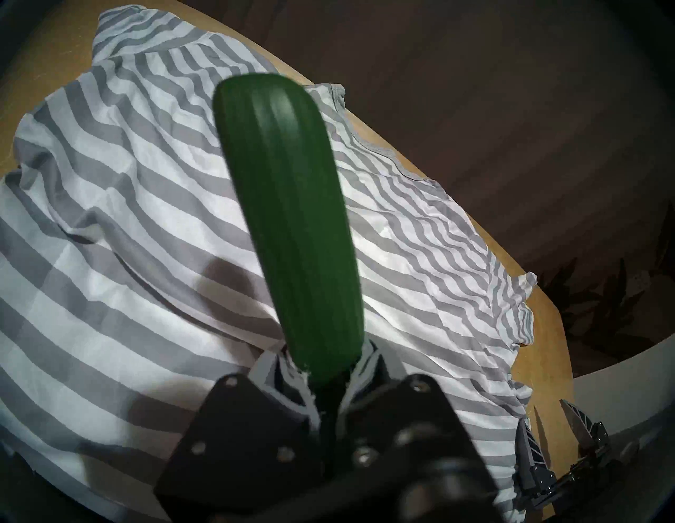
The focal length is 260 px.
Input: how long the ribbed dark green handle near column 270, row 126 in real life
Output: 96 millimetres
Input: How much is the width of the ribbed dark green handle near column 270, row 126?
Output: 28 millimetres
